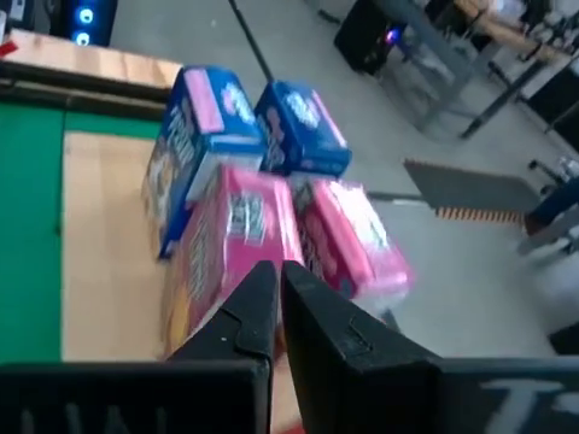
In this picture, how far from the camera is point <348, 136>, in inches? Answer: Around 101.7 in.
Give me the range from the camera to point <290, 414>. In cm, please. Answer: Around 26.2 cm.
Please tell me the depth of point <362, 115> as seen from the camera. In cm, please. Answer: Around 287.4 cm.
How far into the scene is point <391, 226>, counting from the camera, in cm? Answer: Around 214.7 cm.
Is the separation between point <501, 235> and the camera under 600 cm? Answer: Yes.
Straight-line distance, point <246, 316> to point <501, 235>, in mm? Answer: Around 2876 mm.
